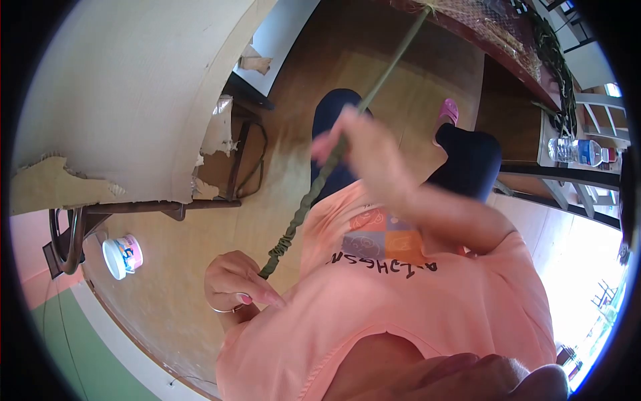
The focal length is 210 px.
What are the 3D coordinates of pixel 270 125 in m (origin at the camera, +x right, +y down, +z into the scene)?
(-0.232, -0.323, 0.842)

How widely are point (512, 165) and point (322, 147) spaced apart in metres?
0.682

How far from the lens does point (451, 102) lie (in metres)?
0.730

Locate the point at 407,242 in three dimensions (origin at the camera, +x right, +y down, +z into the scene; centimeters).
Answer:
(11.8, 6.2, 27.0)

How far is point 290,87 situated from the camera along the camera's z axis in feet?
2.633

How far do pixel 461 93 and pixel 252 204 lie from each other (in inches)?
45.64

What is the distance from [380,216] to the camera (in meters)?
0.306

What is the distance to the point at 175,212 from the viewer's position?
502mm

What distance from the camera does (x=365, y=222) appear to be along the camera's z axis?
0.313 m

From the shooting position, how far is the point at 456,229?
205 millimetres

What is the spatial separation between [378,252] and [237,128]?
28.43 inches

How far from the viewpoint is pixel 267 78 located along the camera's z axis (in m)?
0.626

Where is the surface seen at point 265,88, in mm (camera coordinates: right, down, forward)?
(-212, -406, 652)

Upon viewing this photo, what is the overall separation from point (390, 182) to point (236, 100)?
0.754 m

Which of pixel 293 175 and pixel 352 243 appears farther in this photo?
pixel 293 175

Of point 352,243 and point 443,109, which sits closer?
point 352,243

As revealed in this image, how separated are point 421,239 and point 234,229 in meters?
0.902

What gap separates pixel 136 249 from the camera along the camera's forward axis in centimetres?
107.9

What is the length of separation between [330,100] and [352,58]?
53.4 centimetres

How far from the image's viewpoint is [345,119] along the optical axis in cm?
21.4
